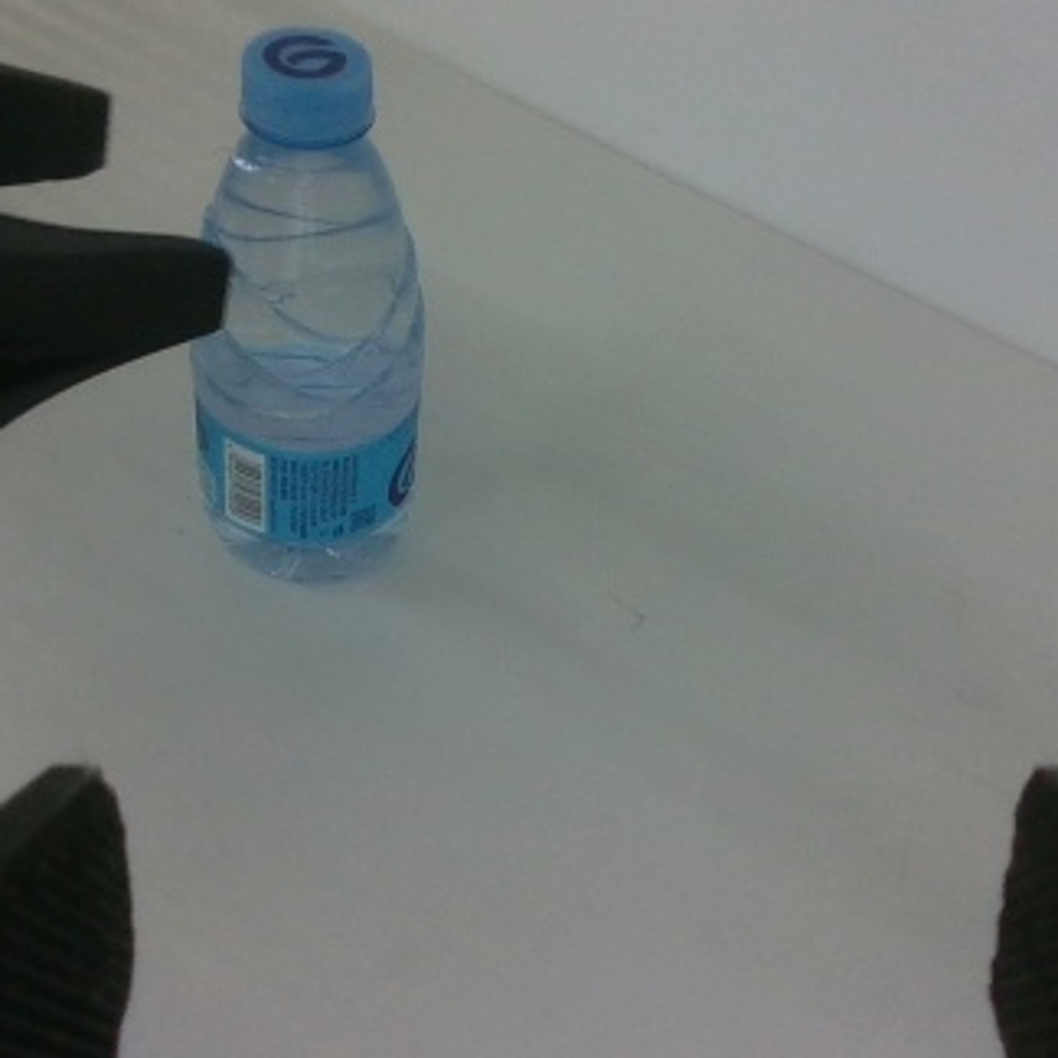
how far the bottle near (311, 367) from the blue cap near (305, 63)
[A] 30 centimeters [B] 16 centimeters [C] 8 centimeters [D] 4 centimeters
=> [C]
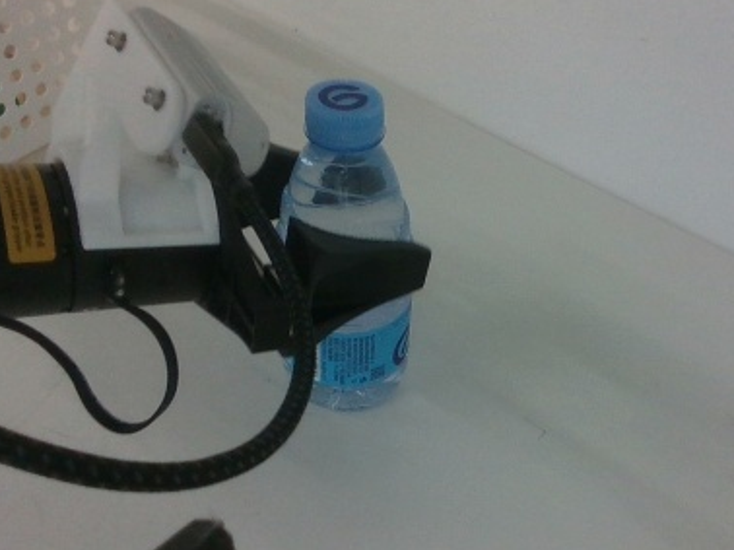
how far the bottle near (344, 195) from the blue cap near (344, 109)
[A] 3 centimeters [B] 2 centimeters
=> [A]
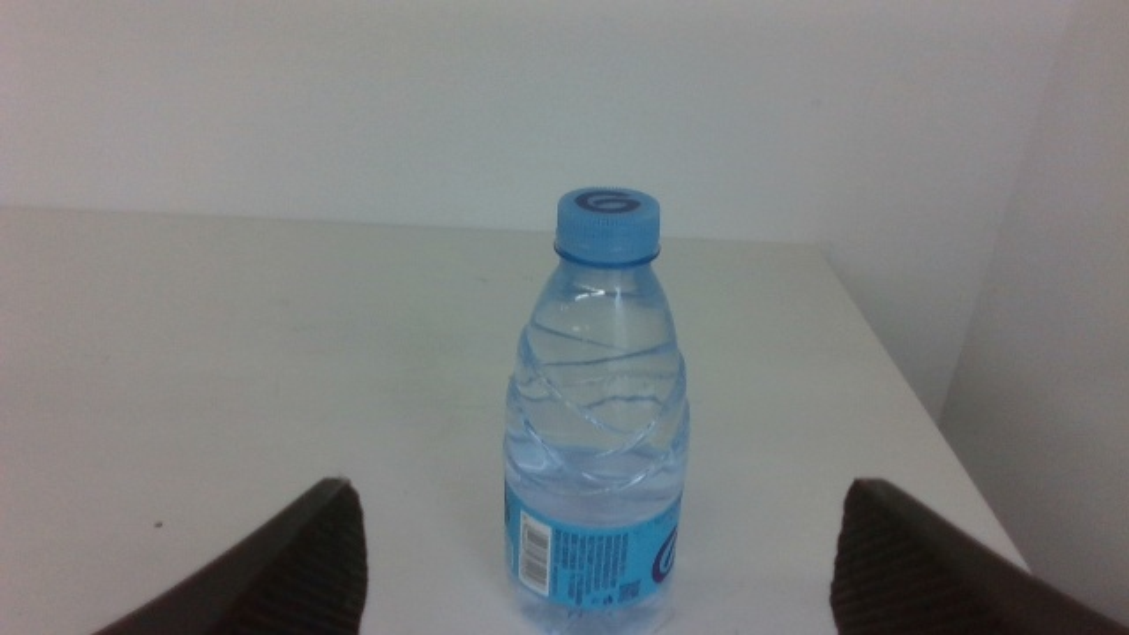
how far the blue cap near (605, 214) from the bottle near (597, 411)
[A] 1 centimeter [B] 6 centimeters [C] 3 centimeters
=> [B]
